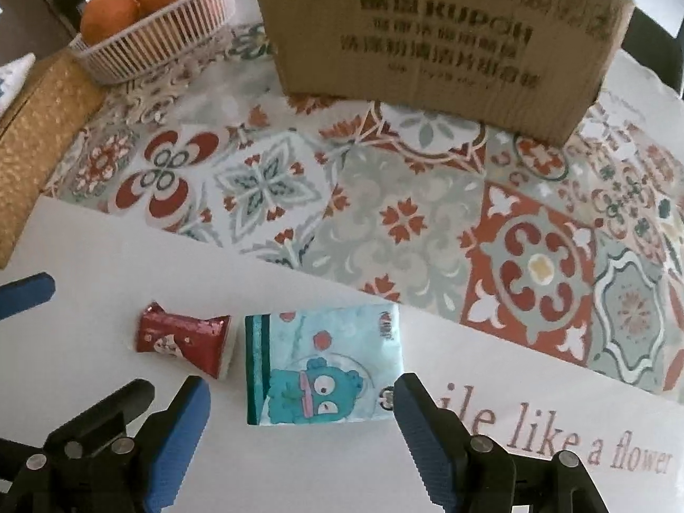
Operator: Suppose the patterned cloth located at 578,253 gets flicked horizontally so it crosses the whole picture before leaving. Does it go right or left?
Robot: left
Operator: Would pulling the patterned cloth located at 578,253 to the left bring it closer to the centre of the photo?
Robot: yes
